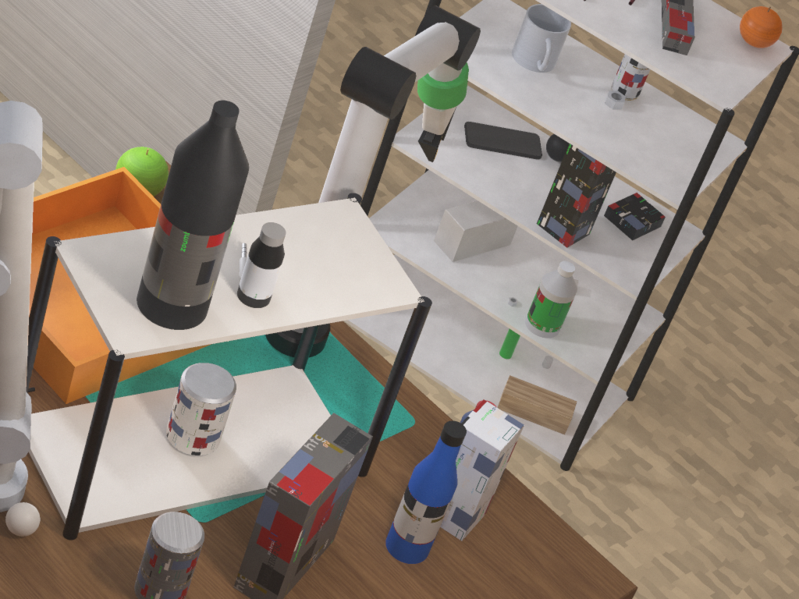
i need the depth for the box located at (303, 509)
Measure in centimetres.
281

i need the depth for the bottle located at (427, 498)
Measure in centimetres.
297

i need the depth for pixel (50, 200)
Measure in centimetres.
329

i need the depth for pixel (37, 301)
Measure in centimetres.
289

i need the depth for pixel (271, 313)
Measure in centimetres.
285

i need the depth for pixel (517, 464)
Measure in centimetres.
436

